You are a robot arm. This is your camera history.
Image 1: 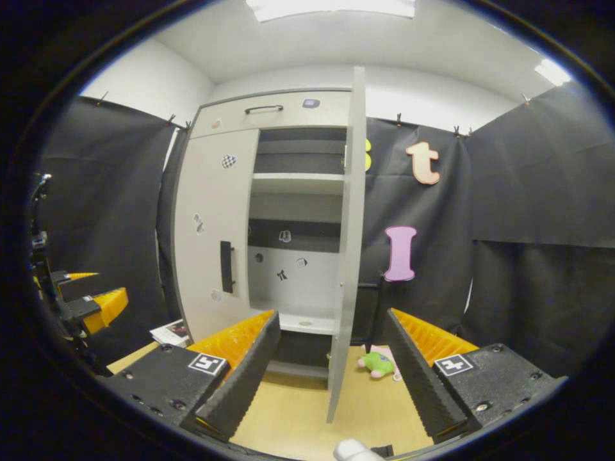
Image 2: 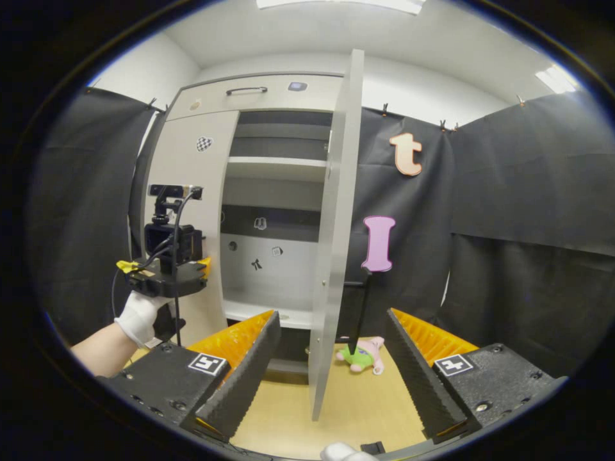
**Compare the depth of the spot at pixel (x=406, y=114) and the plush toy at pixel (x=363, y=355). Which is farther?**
the spot at pixel (x=406, y=114)

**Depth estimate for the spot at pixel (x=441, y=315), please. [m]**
0.924 m

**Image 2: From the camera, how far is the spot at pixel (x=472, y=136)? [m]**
0.750 m

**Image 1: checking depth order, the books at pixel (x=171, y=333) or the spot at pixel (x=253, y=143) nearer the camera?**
the spot at pixel (x=253, y=143)

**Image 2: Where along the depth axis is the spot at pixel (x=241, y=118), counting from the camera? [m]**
0.473 m

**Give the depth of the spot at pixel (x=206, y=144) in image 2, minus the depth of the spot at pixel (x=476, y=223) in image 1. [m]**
-0.406 m

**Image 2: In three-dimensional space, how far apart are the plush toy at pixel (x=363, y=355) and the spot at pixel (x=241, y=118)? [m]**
0.988 m

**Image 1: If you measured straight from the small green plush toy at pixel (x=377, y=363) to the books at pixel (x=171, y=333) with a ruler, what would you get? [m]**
0.849 m

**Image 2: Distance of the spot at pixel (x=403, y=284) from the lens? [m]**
0.982 m

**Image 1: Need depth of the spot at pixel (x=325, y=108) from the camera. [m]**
0.471 m

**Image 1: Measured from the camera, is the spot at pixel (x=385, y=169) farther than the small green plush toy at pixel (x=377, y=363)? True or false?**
true

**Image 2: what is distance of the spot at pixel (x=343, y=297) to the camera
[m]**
0.985 m

